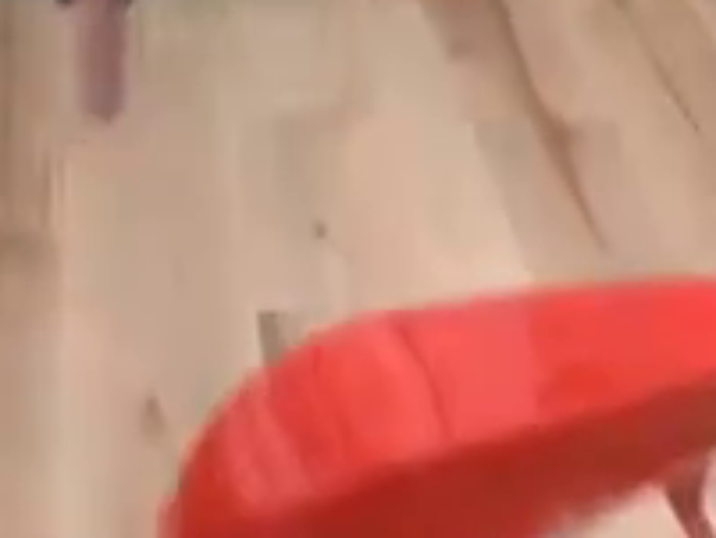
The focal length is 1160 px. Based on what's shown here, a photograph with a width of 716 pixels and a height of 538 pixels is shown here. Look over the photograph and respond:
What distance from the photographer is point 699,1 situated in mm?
761

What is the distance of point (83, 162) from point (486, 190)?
211 millimetres

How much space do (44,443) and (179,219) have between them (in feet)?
0.500

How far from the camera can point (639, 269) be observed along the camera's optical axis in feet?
1.871

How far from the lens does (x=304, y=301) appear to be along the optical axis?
541mm

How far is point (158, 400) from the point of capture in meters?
0.492

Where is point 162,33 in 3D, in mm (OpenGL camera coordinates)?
(-118, 139, -705)

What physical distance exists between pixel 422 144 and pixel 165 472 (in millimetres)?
254

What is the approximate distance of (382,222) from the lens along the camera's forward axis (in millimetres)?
586

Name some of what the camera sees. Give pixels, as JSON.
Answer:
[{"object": "red nozzle", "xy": [489, 436]}]

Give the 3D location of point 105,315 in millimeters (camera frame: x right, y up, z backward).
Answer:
(-117, -22, -529)

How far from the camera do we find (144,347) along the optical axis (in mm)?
515

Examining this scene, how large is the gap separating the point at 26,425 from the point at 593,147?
338 mm

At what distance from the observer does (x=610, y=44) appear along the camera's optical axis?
28.35 inches

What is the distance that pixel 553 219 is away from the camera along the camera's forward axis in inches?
23.42
